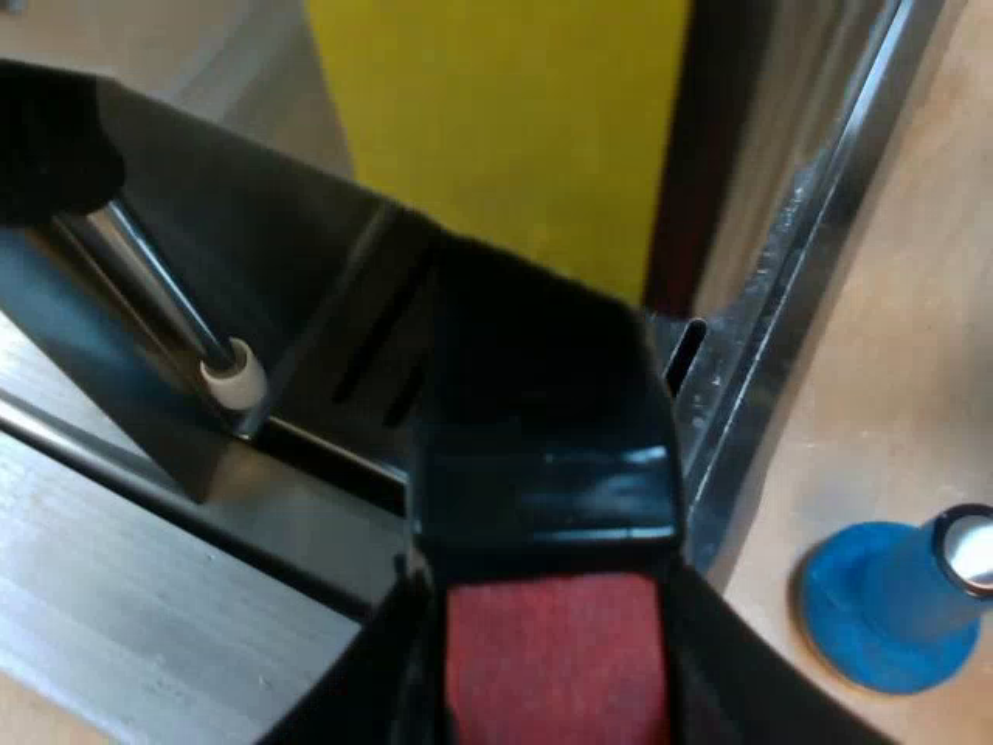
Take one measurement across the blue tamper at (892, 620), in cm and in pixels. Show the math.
Real span ~ 5.0 cm
Edges: (892, 523), (892, 694)
Span in pixels = 694 - 523 = 171 px
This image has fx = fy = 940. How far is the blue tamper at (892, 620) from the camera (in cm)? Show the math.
Depth = focal length * real span / span in pixels = 940 * 5.0 / 171 = 27.5 cm
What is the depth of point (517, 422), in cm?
9.5
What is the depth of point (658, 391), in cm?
10.0
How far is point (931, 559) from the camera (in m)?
0.228
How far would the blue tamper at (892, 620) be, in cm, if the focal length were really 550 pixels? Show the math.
Depth = focal length * real span / span in pixels = 550 * 5.0 / 171 = 16.1 cm
